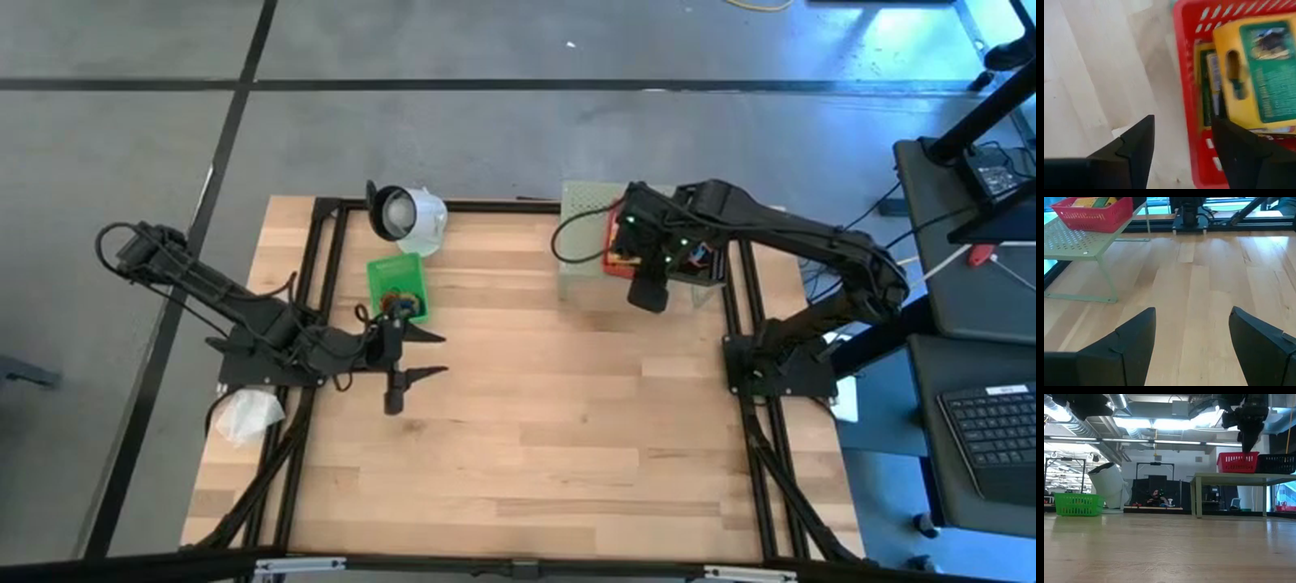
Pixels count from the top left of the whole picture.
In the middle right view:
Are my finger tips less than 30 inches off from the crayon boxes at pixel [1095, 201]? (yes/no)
yes
